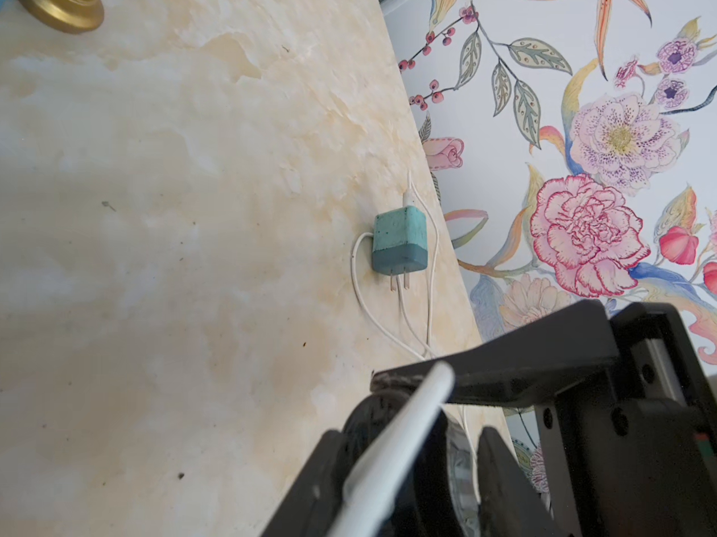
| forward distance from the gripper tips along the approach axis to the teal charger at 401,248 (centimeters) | 20.2 |
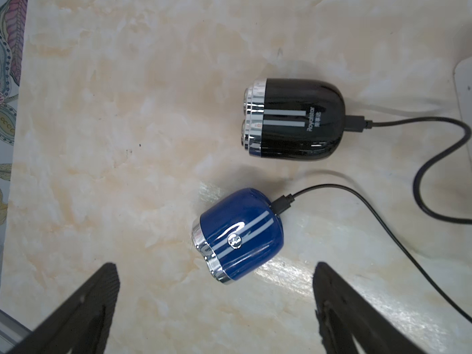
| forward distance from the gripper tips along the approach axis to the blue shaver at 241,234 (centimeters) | 6.1 |
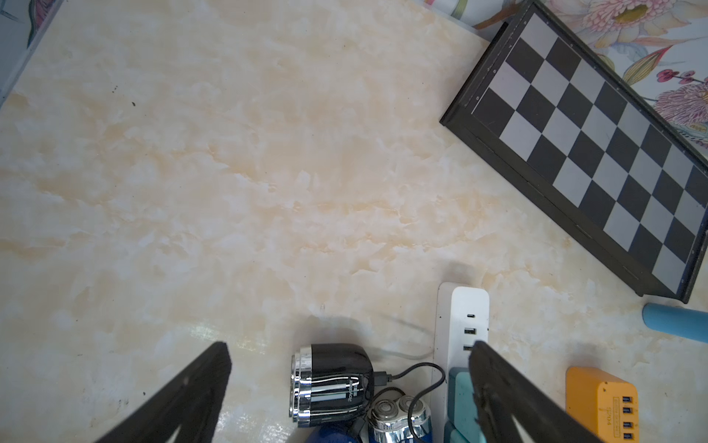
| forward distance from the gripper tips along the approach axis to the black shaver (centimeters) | 5.7 |
